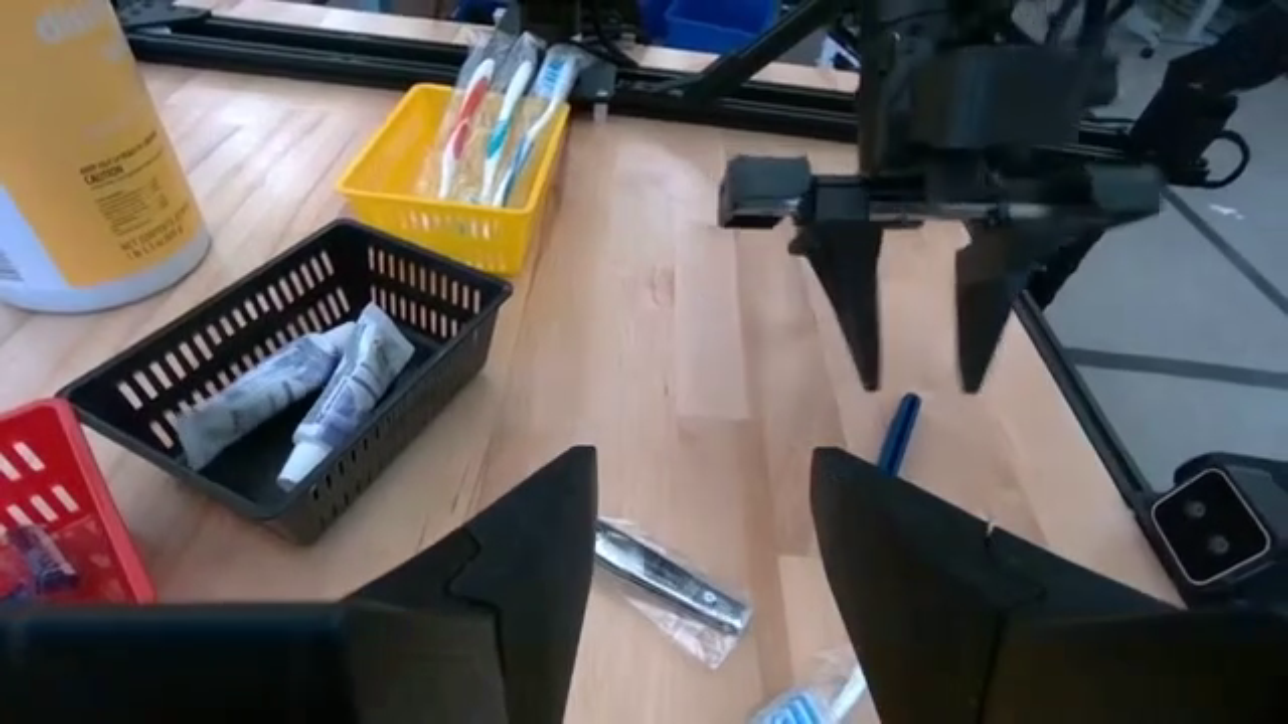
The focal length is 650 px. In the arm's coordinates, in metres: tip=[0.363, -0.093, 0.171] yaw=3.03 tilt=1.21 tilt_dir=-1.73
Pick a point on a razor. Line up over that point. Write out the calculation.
Razor: pixel (898, 435)
Where the gripper would land: below the image
Offset right in the image ≈ 0.144 m
Offset up in the image ≈ 0.169 m
Image right, in the arm's axes = (cos(yaw), sin(yaw)) = (cos(3.03), sin(3.03)) = (-0.994, 0.111)
Image up, in the arm's axes = (-sin(yaw), cos(yaw)) = (-0.111, -0.994)
Move = offset right · image right + offset up · image up = 0.144 · (-0.994, 0.111) + 0.169 · (-0.111, -0.994) = (-0.162, -0.152) m
Goal = tip + move = (0.363, -0.093) + (-0.162, -0.152) = (0.201, -0.245) m
Distance to move = √((-0.162)² + (-0.152)²) = 0.222 m
Lined up to begin with (within 0.02 m)? 0.222 ≥ 0.02, so no
